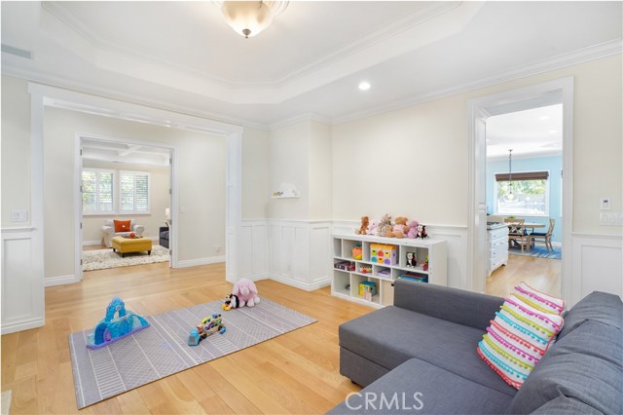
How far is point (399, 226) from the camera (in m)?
3.584
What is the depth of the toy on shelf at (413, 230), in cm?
354.3
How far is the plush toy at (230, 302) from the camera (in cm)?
352.7
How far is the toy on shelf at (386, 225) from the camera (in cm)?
375.1
